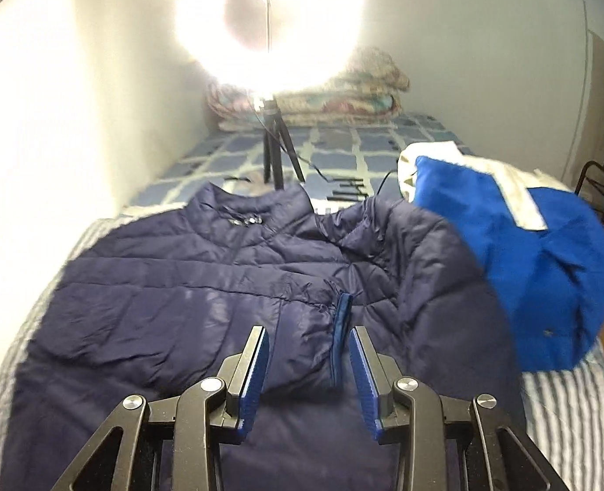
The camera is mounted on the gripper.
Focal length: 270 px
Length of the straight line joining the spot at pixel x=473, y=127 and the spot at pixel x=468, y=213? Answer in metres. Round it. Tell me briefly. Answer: Between the spot at pixel x=473, y=127 and the spot at pixel x=468, y=213, the distance is 1.34 metres.
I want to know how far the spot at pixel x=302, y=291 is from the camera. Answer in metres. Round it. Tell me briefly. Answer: The spot at pixel x=302, y=291 lies at roughly 0.29 metres from the camera.
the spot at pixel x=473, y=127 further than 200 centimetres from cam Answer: no
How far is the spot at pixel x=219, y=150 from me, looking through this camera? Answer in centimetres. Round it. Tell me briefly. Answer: Measured from the camera, the spot at pixel x=219, y=150 is 79 centimetres away.
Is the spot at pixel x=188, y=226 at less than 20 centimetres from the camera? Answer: no
